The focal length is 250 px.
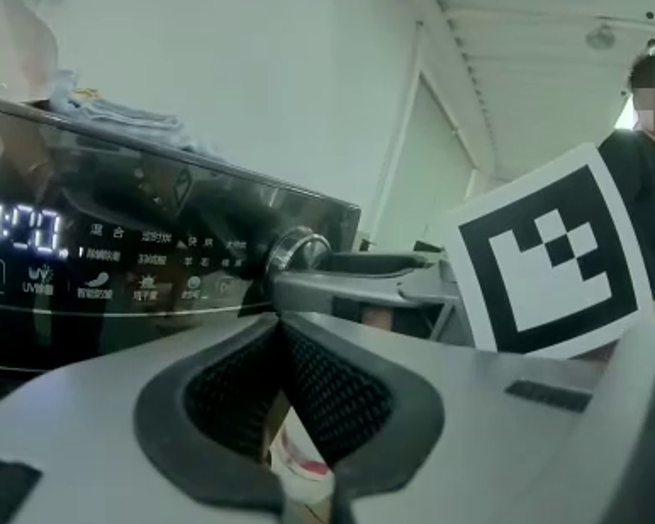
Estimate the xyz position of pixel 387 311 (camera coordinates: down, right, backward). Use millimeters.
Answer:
(24, 29, -127)

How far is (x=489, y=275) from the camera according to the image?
0.09 metres

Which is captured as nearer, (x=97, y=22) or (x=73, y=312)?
(x=73, y=312)

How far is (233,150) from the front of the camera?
2.851 ft

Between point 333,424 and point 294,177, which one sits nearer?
point 333,424

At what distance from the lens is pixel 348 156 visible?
143.0cm

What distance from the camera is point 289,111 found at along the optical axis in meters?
0.98

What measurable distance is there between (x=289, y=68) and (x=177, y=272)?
1.11 meters

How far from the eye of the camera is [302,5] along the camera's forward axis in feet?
2.51

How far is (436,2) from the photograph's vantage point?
4.519 feet

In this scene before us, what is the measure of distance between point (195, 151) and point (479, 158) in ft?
16.73

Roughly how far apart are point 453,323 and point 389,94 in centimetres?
184.7

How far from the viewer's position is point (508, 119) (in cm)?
299.0

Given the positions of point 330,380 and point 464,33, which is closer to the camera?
point 330,380

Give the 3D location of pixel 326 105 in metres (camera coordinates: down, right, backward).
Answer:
(-0.771, 0.021, -1.133)

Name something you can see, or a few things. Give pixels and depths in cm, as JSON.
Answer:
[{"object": "dial", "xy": [297, 250], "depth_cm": 18.5}]

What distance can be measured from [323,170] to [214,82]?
29.01 inches

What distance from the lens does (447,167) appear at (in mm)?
3231
